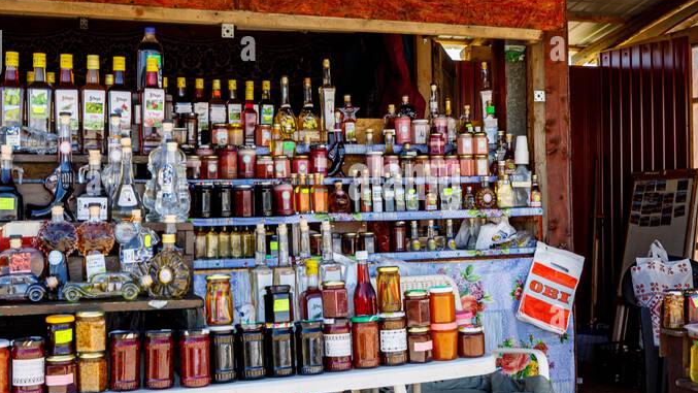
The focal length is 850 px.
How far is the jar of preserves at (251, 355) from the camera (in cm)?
256.8
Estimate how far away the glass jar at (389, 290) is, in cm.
279.9
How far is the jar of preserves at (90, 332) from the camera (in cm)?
241.4
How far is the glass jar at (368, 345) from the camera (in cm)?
268.9
